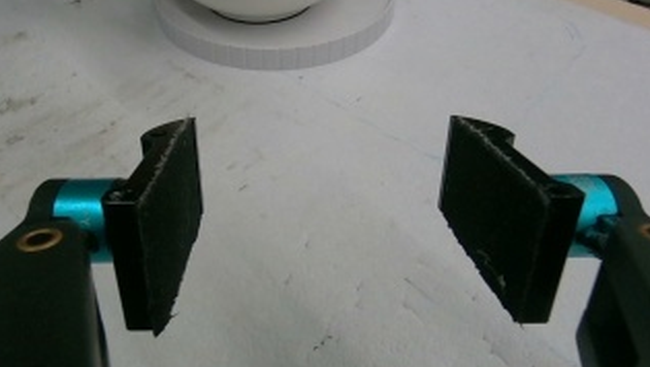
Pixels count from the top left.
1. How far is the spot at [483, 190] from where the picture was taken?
3.8 inches
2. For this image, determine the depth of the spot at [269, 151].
8.8 inches
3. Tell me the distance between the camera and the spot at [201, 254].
7.2 inches
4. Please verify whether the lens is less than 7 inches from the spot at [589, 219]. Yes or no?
yes
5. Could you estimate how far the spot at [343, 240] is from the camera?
7.6 inches
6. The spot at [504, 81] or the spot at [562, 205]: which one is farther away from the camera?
the spot at [504, 81]
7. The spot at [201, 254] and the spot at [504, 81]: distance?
7.8 inches
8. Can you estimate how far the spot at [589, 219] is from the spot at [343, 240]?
4.6 inches
